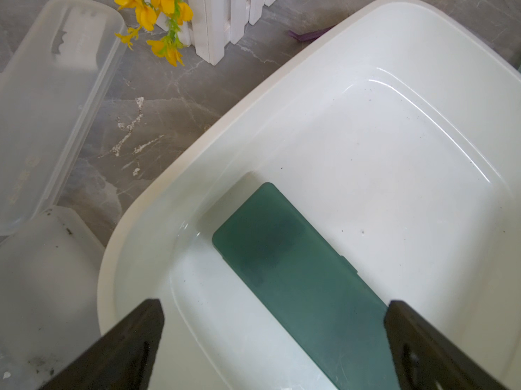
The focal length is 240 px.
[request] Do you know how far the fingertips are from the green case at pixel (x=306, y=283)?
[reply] About 0.105 metres.
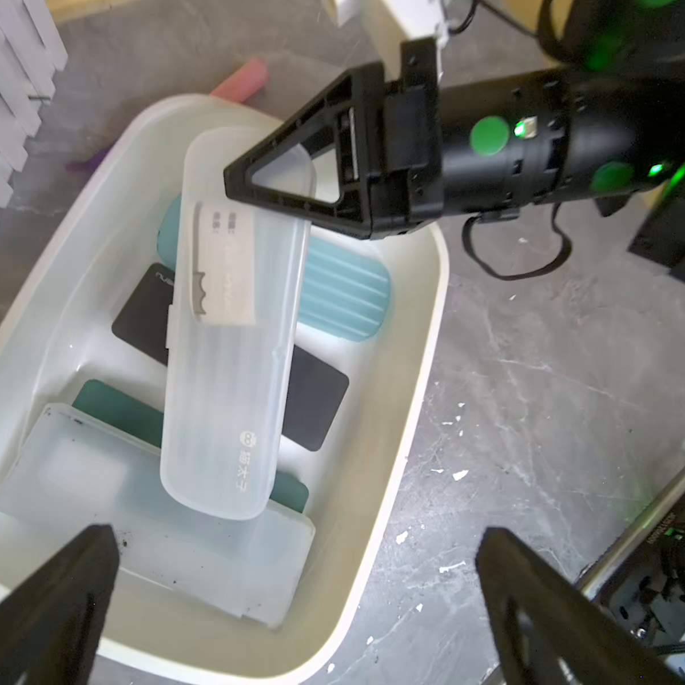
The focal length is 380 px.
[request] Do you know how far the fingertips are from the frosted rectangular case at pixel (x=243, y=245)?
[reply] About 0.152 metres.
